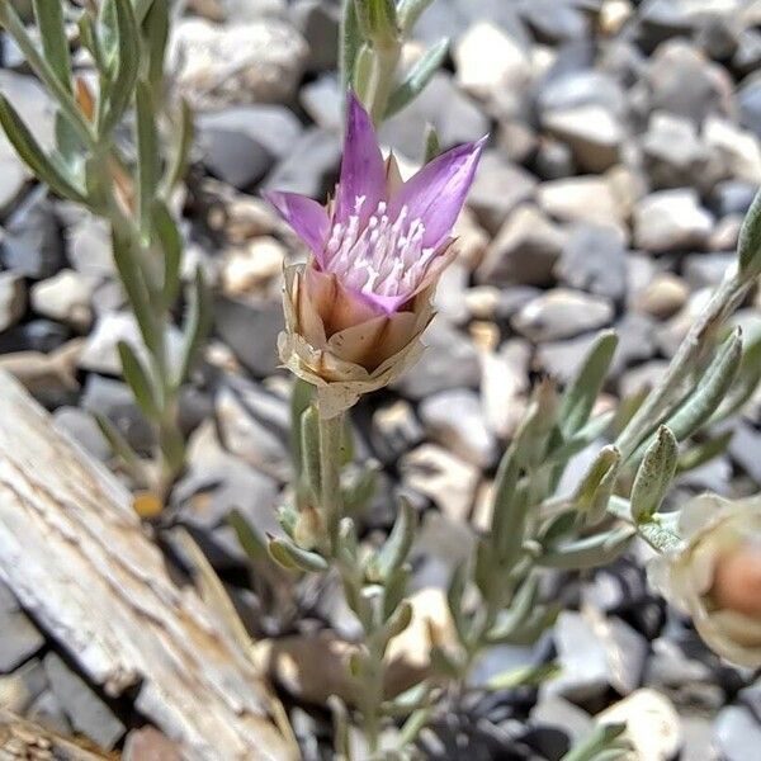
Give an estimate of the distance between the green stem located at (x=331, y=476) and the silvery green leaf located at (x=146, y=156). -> approx 34 mm
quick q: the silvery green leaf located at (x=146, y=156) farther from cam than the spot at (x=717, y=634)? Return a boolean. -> true
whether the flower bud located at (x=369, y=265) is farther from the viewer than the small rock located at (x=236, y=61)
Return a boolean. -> false
